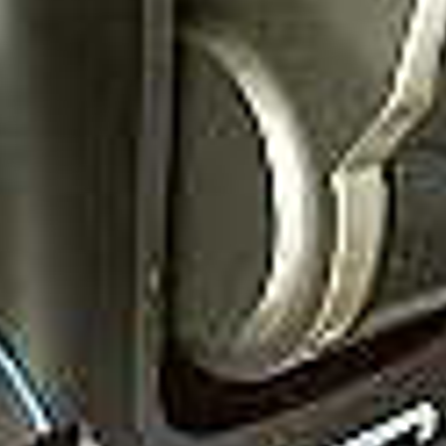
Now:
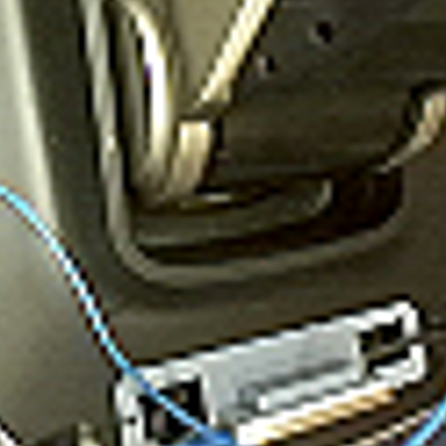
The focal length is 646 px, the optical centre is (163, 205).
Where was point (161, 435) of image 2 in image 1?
out of view
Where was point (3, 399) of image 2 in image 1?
out of view
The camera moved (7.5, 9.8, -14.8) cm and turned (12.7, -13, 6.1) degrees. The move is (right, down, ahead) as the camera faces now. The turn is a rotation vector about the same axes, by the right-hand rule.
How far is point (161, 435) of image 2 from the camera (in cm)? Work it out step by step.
Match in image 1: out of view, so can't triangulate
Depth ≈ 36.9 cm
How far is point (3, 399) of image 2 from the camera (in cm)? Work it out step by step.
Match in image 1: out of view, so can't triangulate
Depth ≈ 34.7 cm
